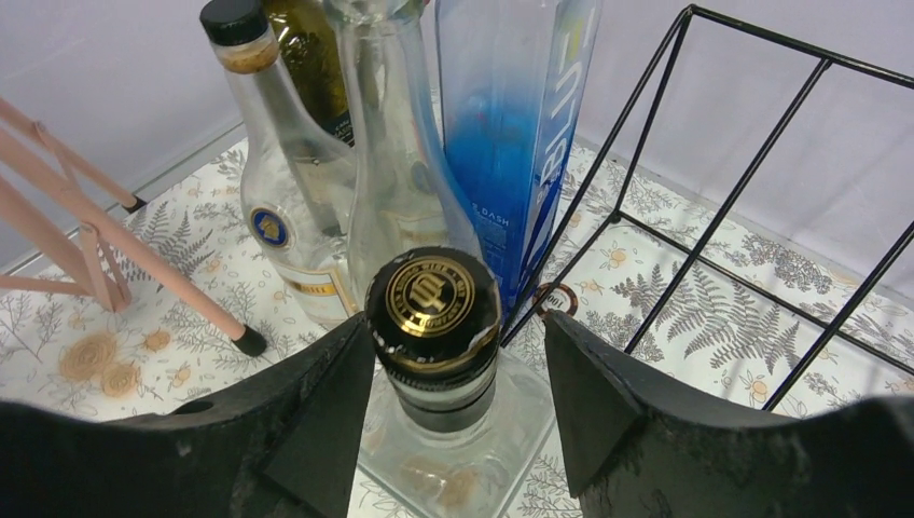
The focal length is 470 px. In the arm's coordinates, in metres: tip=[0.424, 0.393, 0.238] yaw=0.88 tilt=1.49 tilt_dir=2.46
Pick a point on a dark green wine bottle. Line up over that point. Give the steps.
Dark green wine bottle: pixel (306, 37)
Spot straight below the gripper: (458, 321)
Offset right in the picture ≈ -0.098 m
Offset up in the picture ≈ 0.215 m
Picture right, in the arm's axes = (cos(yaw), sin(yaw)) = (cos(0.88), sin(0.88)) = (0.637, 0.771)
Picture up, in the arm's axes = (-sin(yaw), cos(yaw)) = (-0.771, 0.637)
Move = offset right × picture right + offset up × picture up = -0.098 × (0.637, 0.771) + 0.215 × (-0.771, 0.637) = (-0.228, 0.061) m
New position = tip + move = (0.424, 0.393) + (-0.228, 0.061) = (0.196, 0.454) m
Distance to move = √((-0.228)² + 0.061²) = 0.236 m
Lined up already (within 0.02 m)? 0.236 ≥ 0.02, so no
